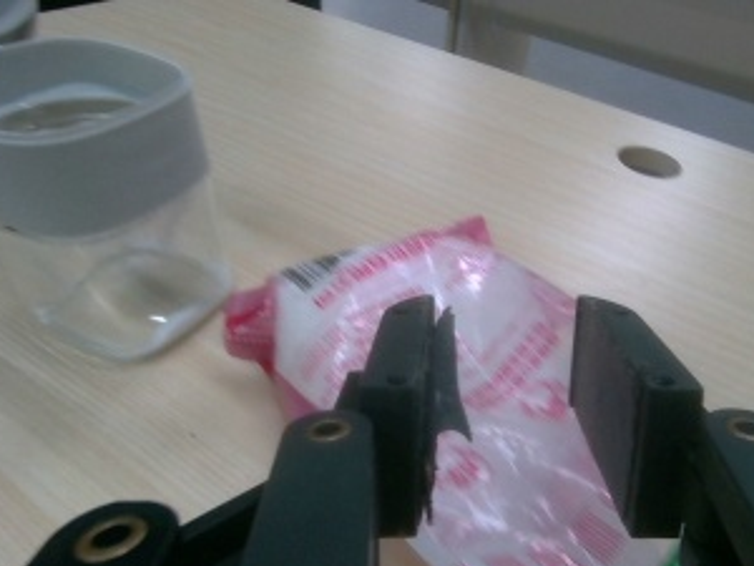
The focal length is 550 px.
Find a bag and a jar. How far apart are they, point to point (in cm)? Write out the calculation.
Bag: at (508, 436), depth ~ 17.2 cm
Jar: at (86, 202), depth ~ 17.9 cm
Gap across the image ~ 15.8 cm
Depth gap = 17.9 - 17.2 = 0.7 cm
Distance = sqrt(gap across the image**2 + depth gap**2) = sqrt(15.8**2 + 0.7**2) = 15.8 cm
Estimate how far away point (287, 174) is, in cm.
35.5
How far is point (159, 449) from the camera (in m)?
0.205
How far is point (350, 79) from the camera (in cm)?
47.6
